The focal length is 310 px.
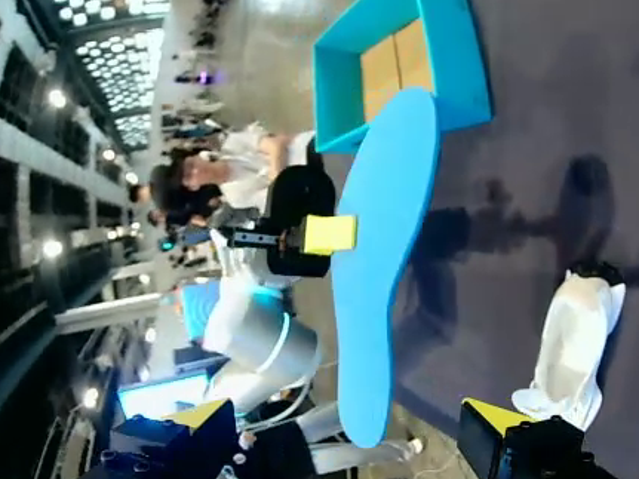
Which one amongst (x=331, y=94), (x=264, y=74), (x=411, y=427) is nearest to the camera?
(x=331, y=94)

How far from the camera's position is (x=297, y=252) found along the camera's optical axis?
28.4cm

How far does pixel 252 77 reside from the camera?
4367 mm

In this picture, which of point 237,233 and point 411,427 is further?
point 411,427

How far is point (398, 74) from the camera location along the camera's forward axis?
62.0 centimetres

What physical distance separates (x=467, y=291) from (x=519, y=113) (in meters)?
0.328

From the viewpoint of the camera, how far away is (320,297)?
2916 mm

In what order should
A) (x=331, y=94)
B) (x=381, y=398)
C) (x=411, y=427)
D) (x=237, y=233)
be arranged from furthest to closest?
(x=411, y=427) → (x=331, y=94) → (x=237, y=233) → (x=381, y=398)

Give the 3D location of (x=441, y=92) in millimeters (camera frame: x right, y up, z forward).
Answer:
(159, 209, 375)

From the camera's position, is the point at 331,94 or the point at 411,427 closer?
the point at 331,94

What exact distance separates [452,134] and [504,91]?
0.135 m

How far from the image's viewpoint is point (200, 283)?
3127mm

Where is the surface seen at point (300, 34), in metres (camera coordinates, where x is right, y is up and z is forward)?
(-0.258, 2.237, 2.861)

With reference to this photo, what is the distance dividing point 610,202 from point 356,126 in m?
0.589

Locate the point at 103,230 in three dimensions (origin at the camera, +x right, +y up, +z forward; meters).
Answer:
(-4.875, 0.414, 5.827)

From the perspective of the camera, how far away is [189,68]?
5.932m

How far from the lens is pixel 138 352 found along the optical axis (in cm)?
536.0

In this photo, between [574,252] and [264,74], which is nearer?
[574,252]

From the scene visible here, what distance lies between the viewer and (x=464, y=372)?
520 millimetres

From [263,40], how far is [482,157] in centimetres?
462.4

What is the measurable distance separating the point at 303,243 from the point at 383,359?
0.101 m

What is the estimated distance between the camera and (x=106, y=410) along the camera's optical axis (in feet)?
14.889

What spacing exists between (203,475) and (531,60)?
1.882ft
